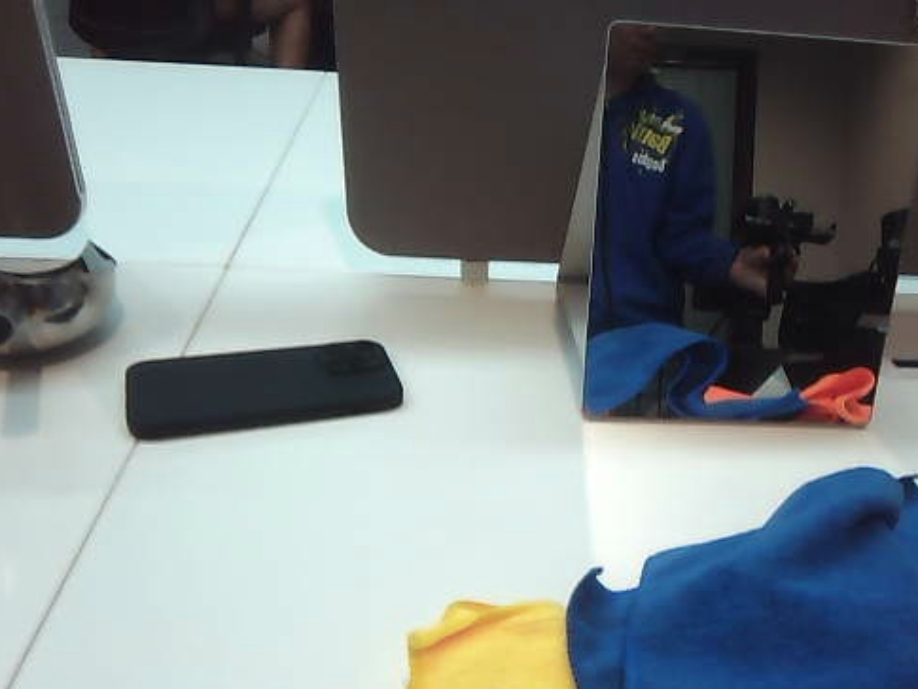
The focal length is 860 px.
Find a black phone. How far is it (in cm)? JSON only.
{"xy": [184, 396], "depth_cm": 52.8}
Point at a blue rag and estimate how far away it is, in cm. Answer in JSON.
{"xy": [852, 644], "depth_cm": 32.1}
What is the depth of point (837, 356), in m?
0.567
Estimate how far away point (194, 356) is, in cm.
56.5
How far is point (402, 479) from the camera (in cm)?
49.3
